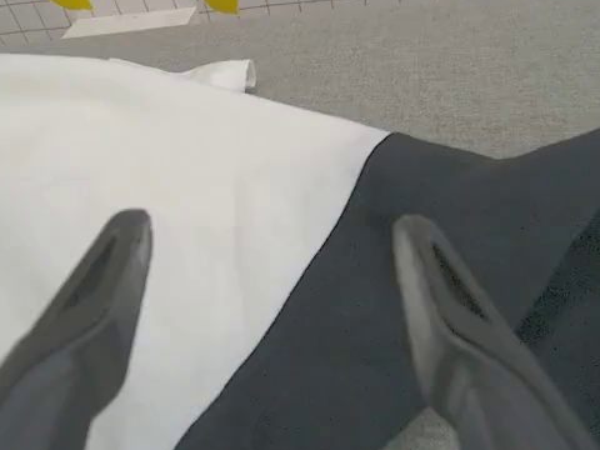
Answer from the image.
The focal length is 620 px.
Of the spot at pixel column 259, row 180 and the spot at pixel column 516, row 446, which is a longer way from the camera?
spot at pixel column 259, row 180
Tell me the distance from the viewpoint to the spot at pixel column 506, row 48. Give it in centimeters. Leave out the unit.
30.6
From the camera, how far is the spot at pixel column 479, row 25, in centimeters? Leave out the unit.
32.7
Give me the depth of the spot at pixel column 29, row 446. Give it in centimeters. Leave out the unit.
6.5
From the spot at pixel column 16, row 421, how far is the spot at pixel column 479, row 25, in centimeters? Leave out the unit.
31.7
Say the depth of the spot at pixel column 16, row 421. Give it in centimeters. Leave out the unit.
6.6
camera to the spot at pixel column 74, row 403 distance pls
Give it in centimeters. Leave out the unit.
7.3
